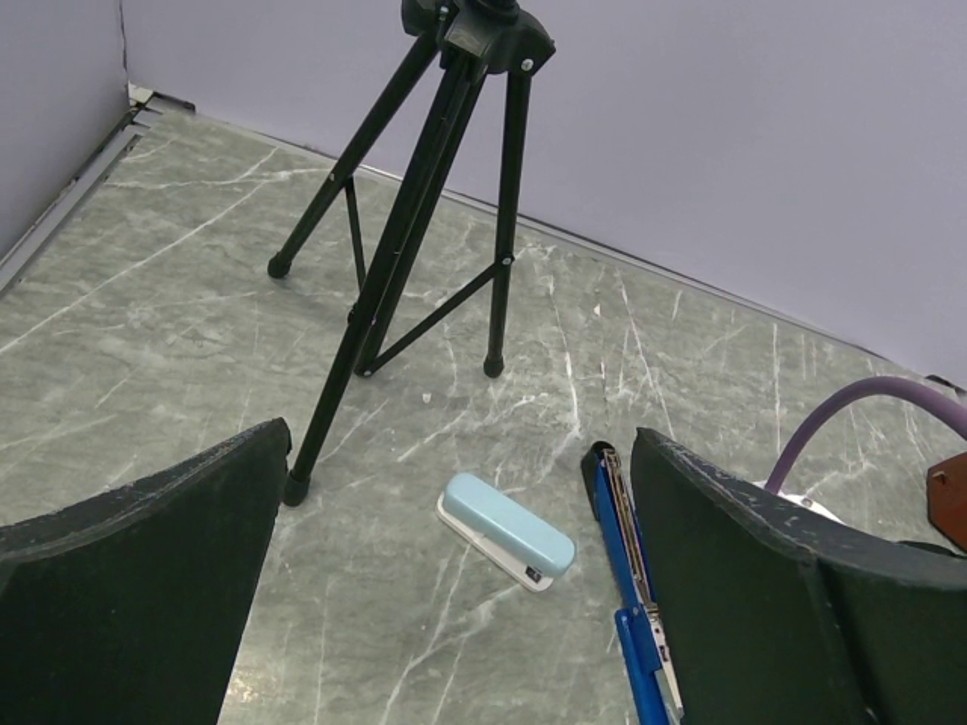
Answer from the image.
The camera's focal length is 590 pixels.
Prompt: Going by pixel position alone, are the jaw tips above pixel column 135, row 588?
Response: Yes.

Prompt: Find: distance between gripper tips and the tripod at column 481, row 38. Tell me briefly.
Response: The Euclidean distance from the gripper fingertips to the tripod at column 481, row 38 is 20.2cm.

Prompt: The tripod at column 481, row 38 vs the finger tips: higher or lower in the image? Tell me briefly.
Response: The tripod at column 481, row 38 is higher in the image.

